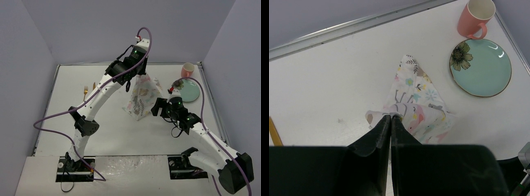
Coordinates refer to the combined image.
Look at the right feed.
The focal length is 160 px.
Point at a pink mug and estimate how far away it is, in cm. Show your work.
Position in the image: (474, 18)
Edges: (462, 12), (487, 22)
Apparent span = sqrt((487 - 462)^2 + (22 - 12)^2) = 27 px
Real span ≈ 7.7 cm
Distance = focal length * real span / apparent span = 160 * 7.7 / 27 = 45.6 cm
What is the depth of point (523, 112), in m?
0.489
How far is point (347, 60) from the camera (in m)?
0.503
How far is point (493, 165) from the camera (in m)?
0.034
